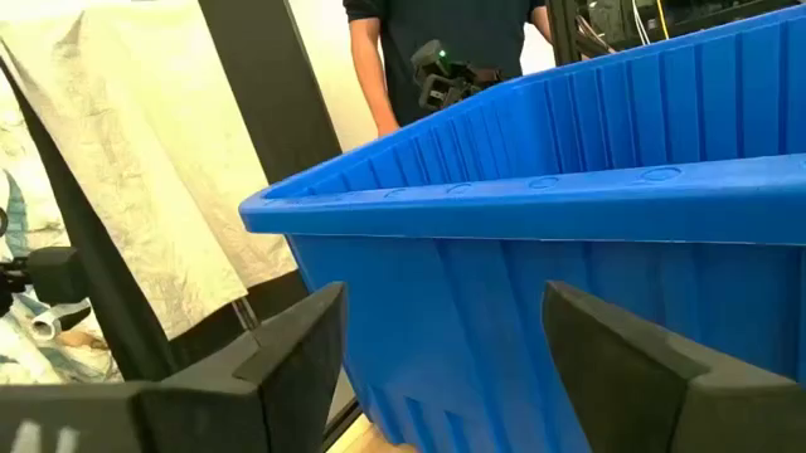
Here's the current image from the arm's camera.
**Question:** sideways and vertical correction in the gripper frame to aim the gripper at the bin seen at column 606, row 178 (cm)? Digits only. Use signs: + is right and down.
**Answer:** [5.1, -2.5]

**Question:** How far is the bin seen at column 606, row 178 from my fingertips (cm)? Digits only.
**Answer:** 6.5

